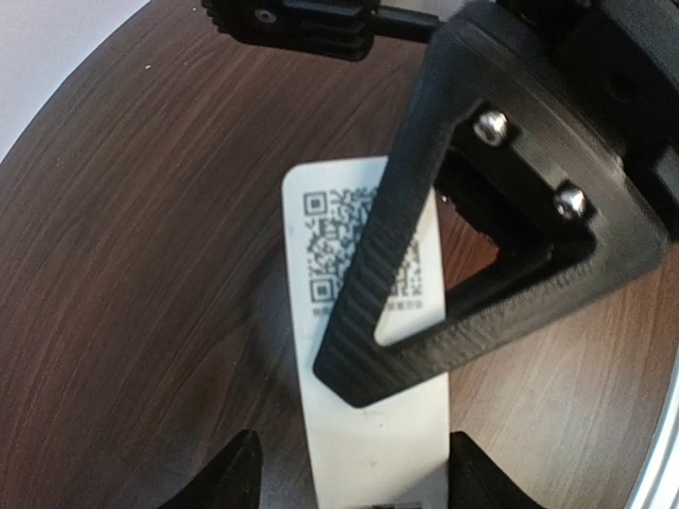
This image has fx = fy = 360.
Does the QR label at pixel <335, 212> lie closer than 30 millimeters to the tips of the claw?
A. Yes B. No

B. No

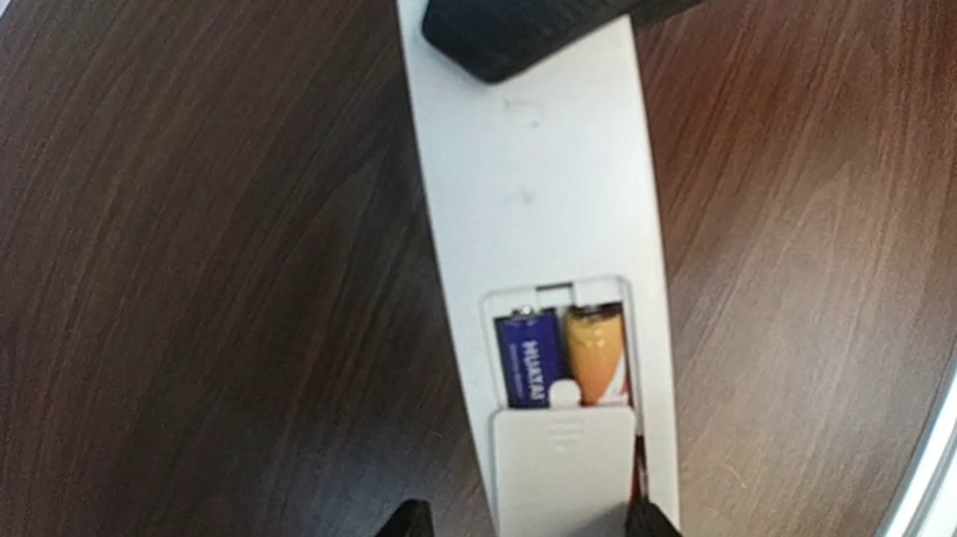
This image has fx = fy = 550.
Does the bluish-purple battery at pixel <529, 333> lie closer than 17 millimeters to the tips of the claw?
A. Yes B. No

B. No

